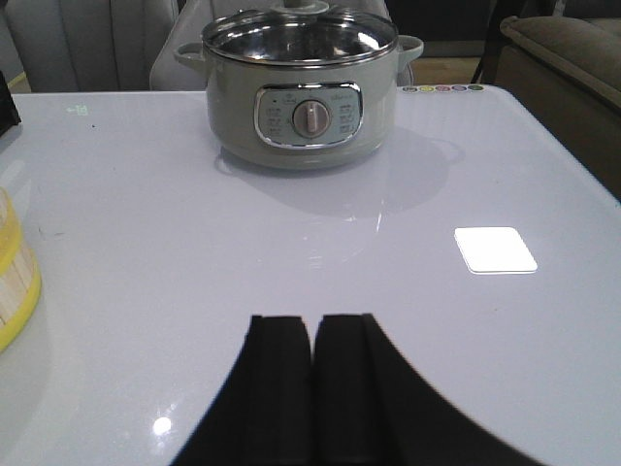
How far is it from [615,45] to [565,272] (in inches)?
40.68

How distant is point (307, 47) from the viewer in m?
0.561

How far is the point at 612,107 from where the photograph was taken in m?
1.101

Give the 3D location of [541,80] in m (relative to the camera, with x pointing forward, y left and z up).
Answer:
(1.374, -0.668, 0.404)

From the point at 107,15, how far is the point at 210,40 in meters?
1.000

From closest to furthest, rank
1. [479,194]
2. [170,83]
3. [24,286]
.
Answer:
[24,286], [479,194], [170,83]

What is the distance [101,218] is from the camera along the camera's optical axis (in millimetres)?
523

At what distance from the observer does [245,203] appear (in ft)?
1.782

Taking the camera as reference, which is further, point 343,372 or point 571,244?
point 571,244

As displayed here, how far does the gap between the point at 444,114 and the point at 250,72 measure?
0.358 m

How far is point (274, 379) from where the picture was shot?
95 mm

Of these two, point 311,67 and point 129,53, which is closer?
point 311,67

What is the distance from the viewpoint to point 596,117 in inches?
45.45

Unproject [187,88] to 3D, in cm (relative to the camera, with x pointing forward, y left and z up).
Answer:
(88.0, 21.9, 24.4)

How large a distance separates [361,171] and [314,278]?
21.3 centimetres

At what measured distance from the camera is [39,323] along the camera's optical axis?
402 millimetres

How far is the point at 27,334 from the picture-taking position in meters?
0.393

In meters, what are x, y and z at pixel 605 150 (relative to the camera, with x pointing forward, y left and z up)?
(1.127, -0.698, 0.165)

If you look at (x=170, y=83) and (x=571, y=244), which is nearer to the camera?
(x=571, y=244)

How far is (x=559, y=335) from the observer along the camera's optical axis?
38.9 cm

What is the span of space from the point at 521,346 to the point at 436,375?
7.8cm

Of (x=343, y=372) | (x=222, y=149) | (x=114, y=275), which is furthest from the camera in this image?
(x=222, y=149)

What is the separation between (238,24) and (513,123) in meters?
0.420
